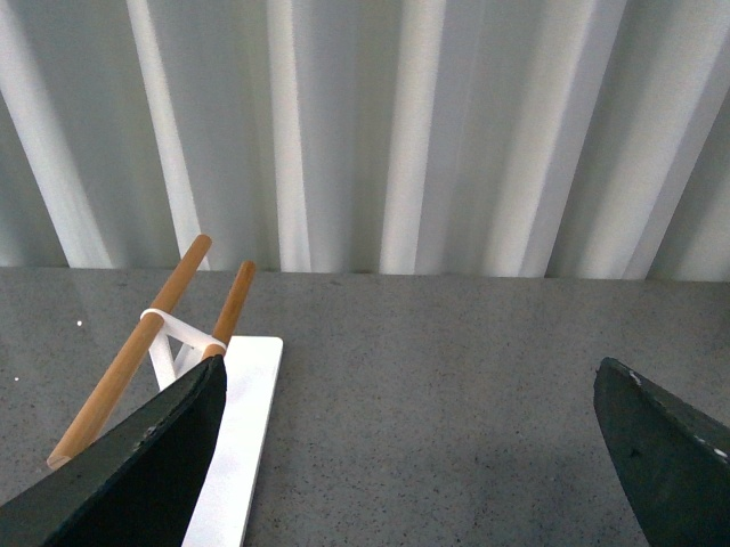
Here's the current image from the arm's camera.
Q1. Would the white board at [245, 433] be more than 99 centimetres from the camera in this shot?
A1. Nope.

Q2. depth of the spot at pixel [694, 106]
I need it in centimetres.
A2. Maybe 51.7 centimetres.

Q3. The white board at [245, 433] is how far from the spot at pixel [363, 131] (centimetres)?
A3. The distance is about 38.3 centimetres.

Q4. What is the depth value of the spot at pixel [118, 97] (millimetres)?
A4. Somewhere near 552 millimetres.

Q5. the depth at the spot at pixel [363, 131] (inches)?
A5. Roughly 22.8 inches.

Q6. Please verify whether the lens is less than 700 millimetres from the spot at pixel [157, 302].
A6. Yep.

